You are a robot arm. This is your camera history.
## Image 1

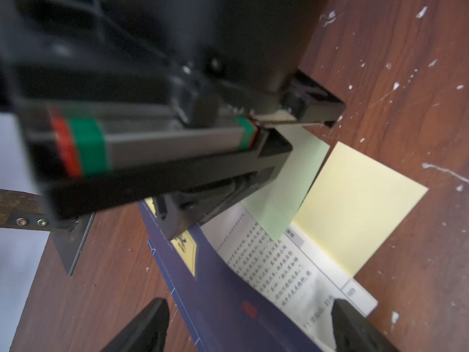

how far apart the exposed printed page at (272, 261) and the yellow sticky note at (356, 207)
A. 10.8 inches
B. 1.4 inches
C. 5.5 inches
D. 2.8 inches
D
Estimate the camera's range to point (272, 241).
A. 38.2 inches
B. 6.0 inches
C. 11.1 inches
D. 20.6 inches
B
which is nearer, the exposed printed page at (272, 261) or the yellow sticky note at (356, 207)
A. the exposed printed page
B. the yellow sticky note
B
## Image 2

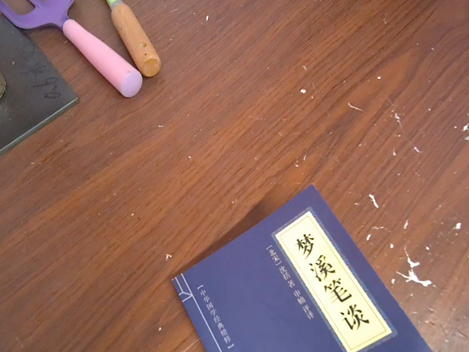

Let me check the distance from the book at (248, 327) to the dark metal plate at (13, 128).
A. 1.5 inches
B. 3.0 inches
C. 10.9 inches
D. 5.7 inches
C
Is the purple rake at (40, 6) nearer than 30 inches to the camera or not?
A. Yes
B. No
A
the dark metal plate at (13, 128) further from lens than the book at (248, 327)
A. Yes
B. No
A
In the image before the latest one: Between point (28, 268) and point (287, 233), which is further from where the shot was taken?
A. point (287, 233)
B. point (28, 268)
B
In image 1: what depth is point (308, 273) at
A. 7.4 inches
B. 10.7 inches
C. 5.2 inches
C
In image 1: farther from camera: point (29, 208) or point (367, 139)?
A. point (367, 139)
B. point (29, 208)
B
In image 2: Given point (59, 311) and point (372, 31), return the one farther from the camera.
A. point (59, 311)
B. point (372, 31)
B
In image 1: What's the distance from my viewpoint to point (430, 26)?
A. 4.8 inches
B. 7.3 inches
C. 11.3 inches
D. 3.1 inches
A
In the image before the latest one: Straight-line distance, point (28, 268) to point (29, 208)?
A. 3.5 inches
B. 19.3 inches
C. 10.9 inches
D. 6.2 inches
C
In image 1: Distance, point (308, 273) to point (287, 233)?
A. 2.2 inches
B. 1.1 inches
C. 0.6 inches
B
